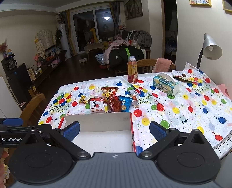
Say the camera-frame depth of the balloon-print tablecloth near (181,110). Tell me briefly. Estimated at 494 millimeters.
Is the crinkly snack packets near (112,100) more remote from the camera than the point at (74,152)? Yep
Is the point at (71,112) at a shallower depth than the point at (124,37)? Yep
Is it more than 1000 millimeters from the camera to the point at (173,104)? Nope
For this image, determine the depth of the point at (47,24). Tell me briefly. 2916 millimeters.
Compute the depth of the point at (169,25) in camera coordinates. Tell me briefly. Roughly 3637 millimeters from the viewpoint.
